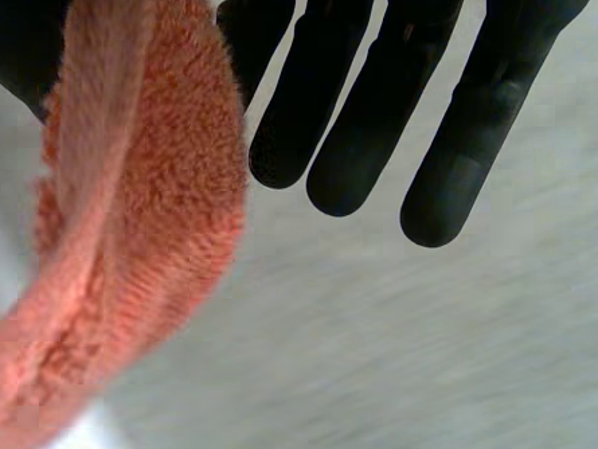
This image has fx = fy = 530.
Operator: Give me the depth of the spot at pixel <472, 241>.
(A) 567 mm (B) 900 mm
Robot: A
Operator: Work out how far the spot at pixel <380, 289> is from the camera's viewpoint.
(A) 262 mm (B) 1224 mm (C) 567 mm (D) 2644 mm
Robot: C
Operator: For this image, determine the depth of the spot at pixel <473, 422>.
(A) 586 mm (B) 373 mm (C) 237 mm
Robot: A
